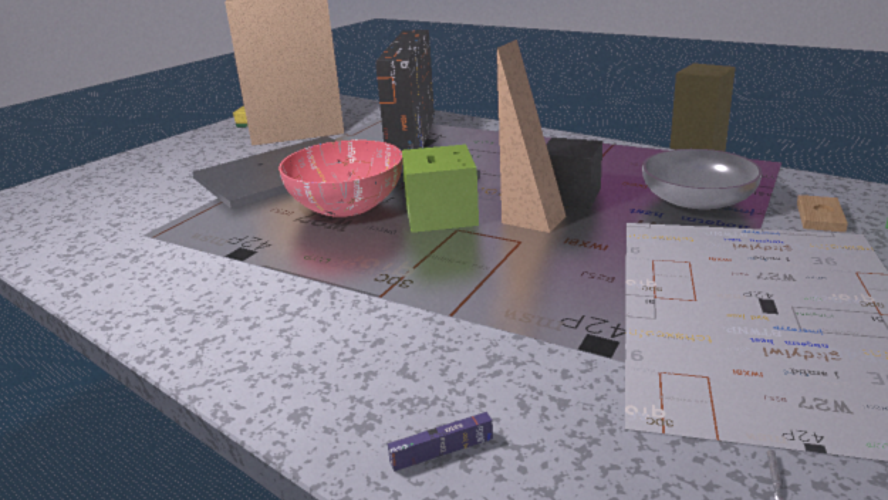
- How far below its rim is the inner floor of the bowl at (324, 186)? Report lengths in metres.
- 0.046 m
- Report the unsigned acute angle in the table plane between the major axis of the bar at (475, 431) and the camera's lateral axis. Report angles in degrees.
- 21 degrees
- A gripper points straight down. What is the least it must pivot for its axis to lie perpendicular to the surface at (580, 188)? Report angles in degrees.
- 90 degrees
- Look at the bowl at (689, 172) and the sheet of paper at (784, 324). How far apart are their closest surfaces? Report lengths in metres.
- 0.021 m
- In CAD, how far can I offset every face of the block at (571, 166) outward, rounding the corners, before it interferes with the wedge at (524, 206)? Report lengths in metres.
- 0.020 m
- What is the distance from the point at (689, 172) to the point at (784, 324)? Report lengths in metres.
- 0.277 m
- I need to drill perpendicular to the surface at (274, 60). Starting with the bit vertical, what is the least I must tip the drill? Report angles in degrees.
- 90 degrees
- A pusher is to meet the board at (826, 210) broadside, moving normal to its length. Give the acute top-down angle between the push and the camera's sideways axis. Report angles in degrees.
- 21 degrees
